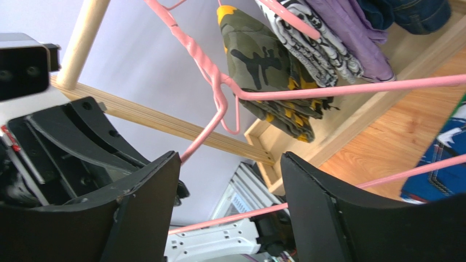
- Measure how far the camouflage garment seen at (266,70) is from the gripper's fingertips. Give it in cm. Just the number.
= 31.3
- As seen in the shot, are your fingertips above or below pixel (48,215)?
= above
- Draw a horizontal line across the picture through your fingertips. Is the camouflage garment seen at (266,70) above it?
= yes
